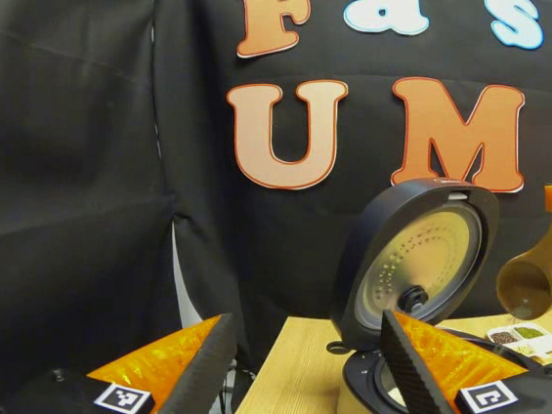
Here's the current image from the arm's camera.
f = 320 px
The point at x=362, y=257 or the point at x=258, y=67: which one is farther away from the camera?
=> The point at x=258, y=67.
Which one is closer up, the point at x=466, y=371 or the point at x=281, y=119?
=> The point at x=466, y=371.
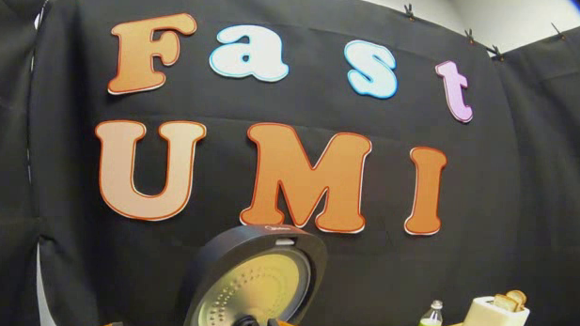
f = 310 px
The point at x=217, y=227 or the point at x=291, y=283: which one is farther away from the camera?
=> The point at x=217, y=227.
